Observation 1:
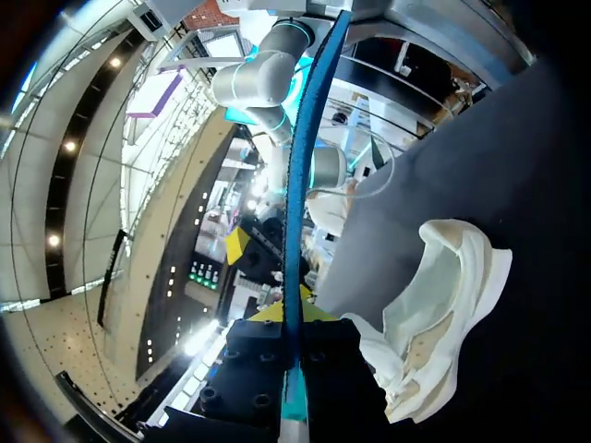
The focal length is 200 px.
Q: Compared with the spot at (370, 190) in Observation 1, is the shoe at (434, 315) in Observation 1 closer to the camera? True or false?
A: True
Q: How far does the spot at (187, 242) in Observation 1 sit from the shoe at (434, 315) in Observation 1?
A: 7.46 meters
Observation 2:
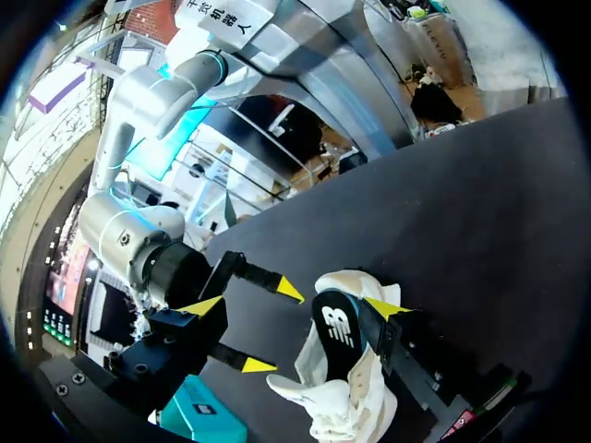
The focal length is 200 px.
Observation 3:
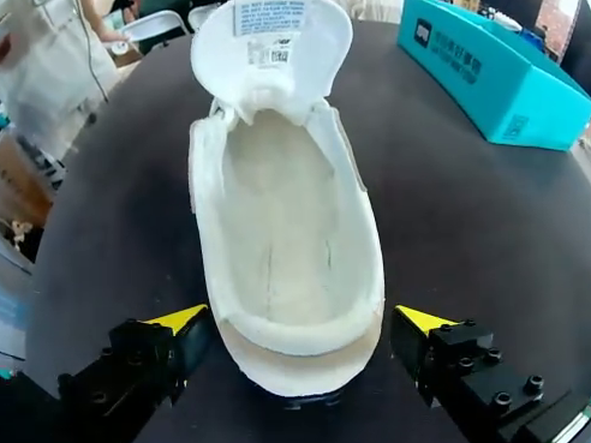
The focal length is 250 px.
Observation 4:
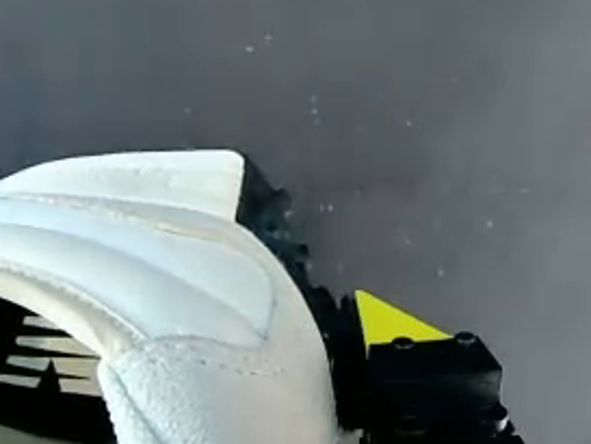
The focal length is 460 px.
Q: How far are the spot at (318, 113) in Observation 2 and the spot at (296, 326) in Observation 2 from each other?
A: 0.72 meters
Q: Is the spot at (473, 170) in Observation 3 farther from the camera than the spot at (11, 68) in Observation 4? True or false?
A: True
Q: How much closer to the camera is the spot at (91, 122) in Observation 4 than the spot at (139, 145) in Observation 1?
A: 3.77 meters
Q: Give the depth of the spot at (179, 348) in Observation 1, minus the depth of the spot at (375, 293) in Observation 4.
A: 5.15 meters
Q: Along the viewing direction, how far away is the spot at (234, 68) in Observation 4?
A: 0.17 meters
